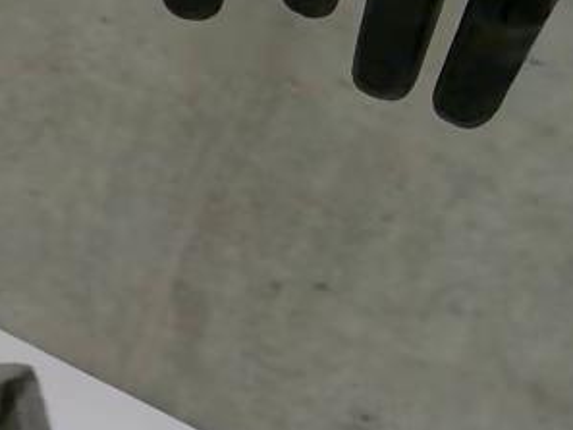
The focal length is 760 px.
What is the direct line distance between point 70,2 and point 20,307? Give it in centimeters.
29.2
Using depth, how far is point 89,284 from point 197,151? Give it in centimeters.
16.2
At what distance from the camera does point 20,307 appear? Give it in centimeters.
71.4
